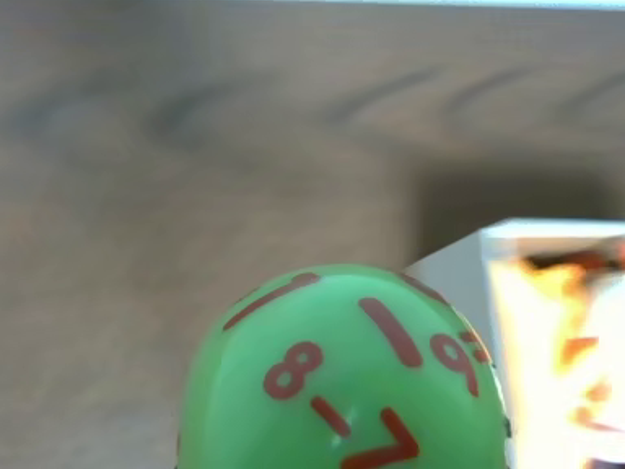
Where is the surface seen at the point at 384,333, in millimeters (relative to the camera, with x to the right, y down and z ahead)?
(10, 13, 70)

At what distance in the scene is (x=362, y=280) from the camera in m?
0.078

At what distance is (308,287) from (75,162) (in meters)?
0.299

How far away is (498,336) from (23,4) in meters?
0.362

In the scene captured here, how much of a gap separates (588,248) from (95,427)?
0.308m

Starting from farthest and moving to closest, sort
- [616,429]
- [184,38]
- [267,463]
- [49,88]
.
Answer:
[184,38]
[49,88]
[616,429]
[267,463]

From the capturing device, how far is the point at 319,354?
2.66 inches

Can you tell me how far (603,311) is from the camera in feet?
0.978

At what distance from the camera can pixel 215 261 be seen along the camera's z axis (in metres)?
0.336

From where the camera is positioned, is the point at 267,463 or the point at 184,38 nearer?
the point at 267,463

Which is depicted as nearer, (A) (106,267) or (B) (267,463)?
(B) (267,463)

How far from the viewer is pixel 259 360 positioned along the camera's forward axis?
0.227 ft

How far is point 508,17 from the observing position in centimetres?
44.1

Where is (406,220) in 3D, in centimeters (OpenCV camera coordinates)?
(6.7, -1.0, 37.4)

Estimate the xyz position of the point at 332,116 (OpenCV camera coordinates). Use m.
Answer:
(0.015, -0.085, 0.382)

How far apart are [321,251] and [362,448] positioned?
293 millimetres

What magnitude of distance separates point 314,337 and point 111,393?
0.892 ft

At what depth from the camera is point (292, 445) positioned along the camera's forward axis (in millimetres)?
61

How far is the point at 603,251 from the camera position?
323mm

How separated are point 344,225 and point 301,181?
4.2cm

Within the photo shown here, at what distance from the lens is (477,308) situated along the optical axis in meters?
0.288

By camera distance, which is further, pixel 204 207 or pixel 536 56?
pixel 536 56

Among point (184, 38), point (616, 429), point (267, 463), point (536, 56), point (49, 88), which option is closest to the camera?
point (267, 463)
